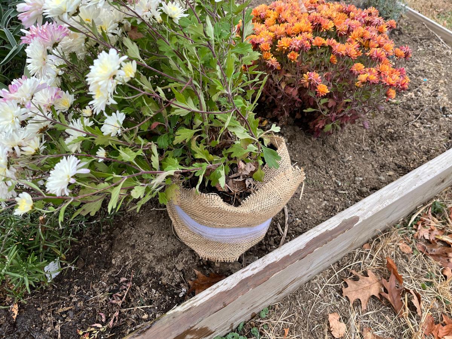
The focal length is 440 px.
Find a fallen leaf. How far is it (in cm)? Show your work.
Location: (393, 294)
Edges: (391, 273), (400, 316)
Apparent span = √((400 − 391)² + (316 − 273)²) = 44 px
Actual span ≈ 8.5 cm
Distance from the camera = focal length × actual span ÷ apparent span = 440 × 8.5 ÷ 44 = 85.0 cm
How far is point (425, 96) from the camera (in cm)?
113.5
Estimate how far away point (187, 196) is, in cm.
66.0
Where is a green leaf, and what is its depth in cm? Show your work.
Location: (115, 196)
Edges: (108, 212), (122, 179)
Apparent span = √((122 − 108)² + (212 − 179)²) = 36 px
Actual span ≈ 4.0 cm
Distance from the camera = focal length × actual span ÷ apparent span = 440 × 4.0 ÷ 36 = 48.9 cm
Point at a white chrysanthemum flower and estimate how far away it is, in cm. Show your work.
Location: (64, 175)
Edges: (49, 192), (77, 159)
Apparent span = √((77 − 49)² + (192 − 159)²) = 43 px
Actual span ≈ 4.8 cm
Distance from the camera = focal length × actual span ÷ apparent span = 440 × 4.8 ÷ 43 = 49.1 cm
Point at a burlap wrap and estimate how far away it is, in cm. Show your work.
Location: (231, 221)
Edges: (183, 241), (303, 172)
Apparent span = √((303 − 183)² + (241 − 172)²) = 138 px
Actual span ≈ 21.9 cm
Distance from the camera = focal length × actual span ÷ apparent span = 440 × 21.9 ÷ 138 = 69.8 cm
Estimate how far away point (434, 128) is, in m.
1.058
